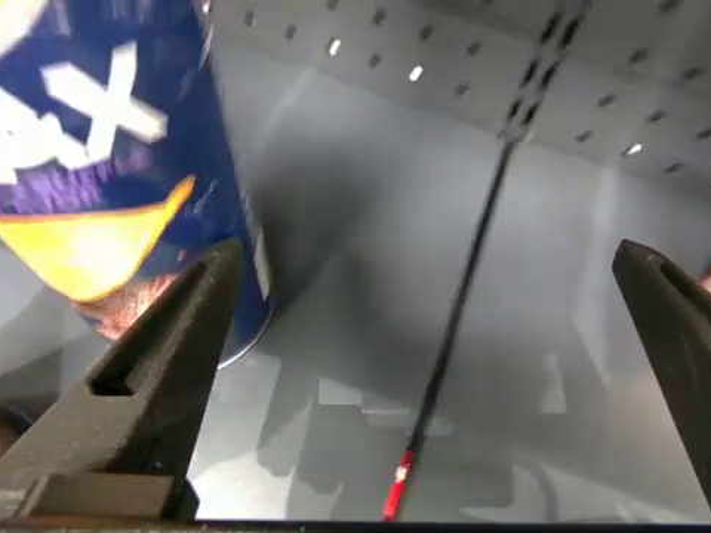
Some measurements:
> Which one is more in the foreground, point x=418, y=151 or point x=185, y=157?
Point x=185, y=157
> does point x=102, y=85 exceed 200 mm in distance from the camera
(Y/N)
N
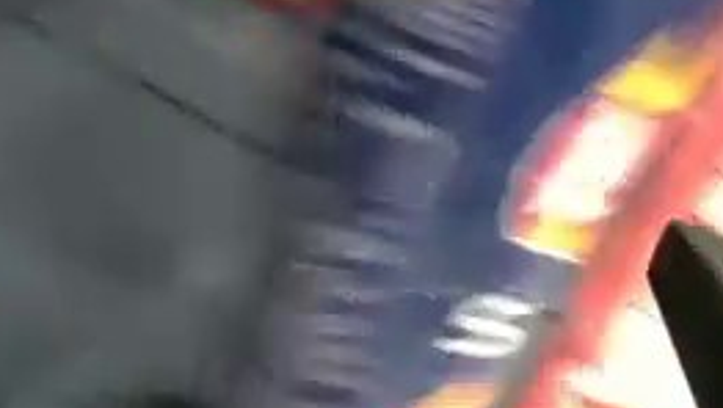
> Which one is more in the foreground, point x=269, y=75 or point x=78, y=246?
Point x=78, y=246
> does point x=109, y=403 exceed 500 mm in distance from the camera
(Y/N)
N
